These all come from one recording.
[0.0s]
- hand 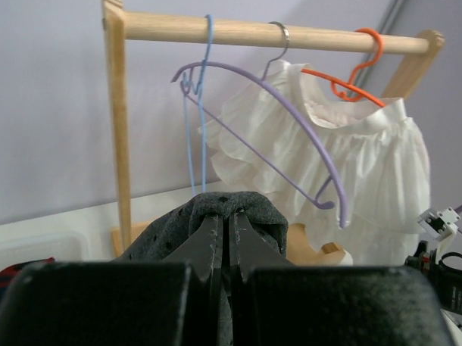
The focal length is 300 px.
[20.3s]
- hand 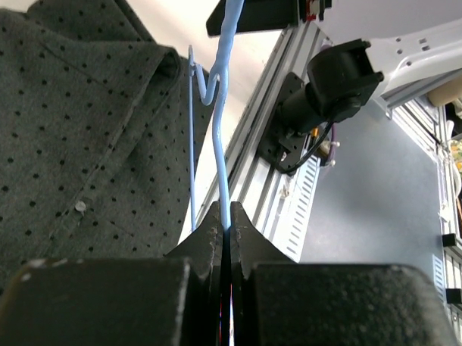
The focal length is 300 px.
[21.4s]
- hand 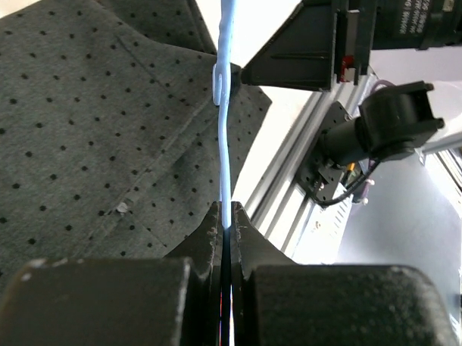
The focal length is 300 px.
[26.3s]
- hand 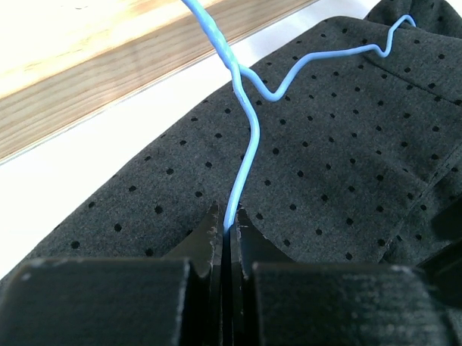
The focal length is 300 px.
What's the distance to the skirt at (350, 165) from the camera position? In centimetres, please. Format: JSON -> {"answer_cm": 18.5}
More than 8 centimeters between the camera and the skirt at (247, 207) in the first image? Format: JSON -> {"answer": true}
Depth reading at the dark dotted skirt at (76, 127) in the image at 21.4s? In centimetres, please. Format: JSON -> {"answer_cm": 23.4}
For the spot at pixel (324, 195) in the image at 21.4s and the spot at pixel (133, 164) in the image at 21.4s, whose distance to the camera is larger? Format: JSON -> {"answer": "spot at pixel (324, 195) in the image at 21.4s"}
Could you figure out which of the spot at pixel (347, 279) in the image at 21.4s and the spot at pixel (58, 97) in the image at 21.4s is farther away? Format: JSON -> {"answer": "spot at pixel (58, 97) in the image at 21.4s"}
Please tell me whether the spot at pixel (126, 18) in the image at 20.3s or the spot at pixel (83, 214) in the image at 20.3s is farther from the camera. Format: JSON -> {"answer": "spot at pixel (126, 18) in the image at 20.3s"}
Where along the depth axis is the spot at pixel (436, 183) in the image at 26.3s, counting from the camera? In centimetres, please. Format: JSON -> {"answer_cm": 18.8}
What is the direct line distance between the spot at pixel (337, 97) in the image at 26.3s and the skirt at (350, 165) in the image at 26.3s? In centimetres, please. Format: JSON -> {"answer_cm": 6.0}
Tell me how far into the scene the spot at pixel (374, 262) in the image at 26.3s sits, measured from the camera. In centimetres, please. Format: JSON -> {"answer_cm": 16.1}
